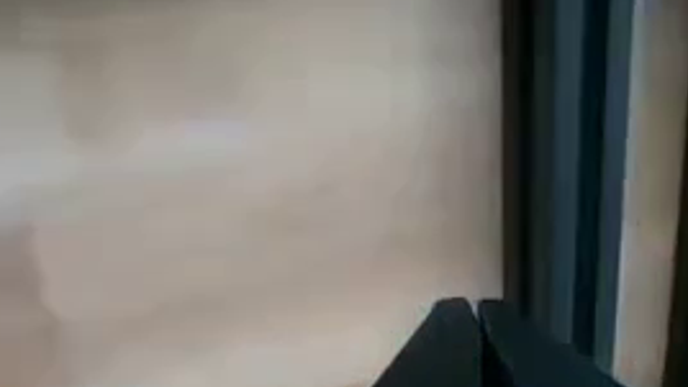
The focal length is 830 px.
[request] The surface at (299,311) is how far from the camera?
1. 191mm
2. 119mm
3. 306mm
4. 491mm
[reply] 1. 191mm
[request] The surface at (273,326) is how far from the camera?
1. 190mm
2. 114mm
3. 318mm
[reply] 1. 190mm
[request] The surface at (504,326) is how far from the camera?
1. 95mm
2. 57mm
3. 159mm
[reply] 1. 95mm
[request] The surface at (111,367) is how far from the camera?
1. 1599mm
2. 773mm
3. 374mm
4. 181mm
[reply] 4. 181mm
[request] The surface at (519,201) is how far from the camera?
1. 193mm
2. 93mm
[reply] 1. 193mm
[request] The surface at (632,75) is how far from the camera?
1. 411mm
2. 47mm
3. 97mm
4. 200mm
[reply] 4. 200mm
